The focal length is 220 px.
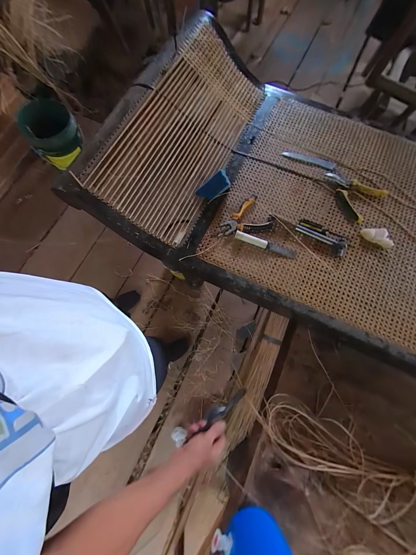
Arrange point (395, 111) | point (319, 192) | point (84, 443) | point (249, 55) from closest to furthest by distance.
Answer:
point (84, 443)
point (319, 192)
point (395, 111)
point (249, 55)

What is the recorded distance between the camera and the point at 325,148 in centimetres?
72.8

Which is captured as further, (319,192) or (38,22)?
(38,22)

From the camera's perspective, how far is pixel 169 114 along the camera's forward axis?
25.32 inches

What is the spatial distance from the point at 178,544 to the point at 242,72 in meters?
1.841

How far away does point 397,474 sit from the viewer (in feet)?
1.872

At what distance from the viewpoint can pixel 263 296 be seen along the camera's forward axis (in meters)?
0.598

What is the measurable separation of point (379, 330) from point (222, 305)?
0.842m

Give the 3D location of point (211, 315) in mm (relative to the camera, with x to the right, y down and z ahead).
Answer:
(23, 233, 1315)

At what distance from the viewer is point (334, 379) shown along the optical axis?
25.16 inches

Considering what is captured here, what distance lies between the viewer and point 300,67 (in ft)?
6.587

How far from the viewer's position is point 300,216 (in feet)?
2.178

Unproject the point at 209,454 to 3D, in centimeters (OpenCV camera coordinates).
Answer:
(0.4, 36.8, 45.1)

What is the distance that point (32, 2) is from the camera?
1267mm

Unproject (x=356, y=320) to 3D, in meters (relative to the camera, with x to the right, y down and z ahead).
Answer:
(0.396, 0.114, 0.578)

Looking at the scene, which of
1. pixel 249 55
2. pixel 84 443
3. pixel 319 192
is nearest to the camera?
pixel 84 443

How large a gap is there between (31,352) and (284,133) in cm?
90.1

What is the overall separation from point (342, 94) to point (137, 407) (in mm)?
2665

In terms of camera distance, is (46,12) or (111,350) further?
(46,12)

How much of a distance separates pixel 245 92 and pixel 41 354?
0.966 m

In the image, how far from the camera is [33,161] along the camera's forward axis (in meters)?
1.504

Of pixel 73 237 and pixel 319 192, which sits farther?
pixel 73 237

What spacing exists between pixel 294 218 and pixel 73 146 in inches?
56.91
